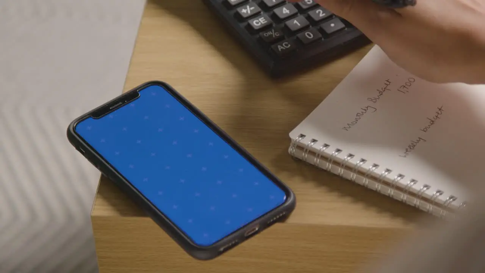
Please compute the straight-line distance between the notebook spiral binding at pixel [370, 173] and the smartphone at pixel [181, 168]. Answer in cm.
13.1

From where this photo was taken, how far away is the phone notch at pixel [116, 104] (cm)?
63.8

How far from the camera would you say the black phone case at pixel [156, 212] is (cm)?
58.0

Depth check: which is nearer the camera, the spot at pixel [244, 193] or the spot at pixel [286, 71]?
spot at pixel [244, 193]

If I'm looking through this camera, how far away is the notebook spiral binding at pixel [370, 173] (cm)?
60.6

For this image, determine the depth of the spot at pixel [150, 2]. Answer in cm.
76.1

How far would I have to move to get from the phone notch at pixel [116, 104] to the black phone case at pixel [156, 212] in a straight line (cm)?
10.1

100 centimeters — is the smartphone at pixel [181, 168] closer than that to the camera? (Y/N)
Y

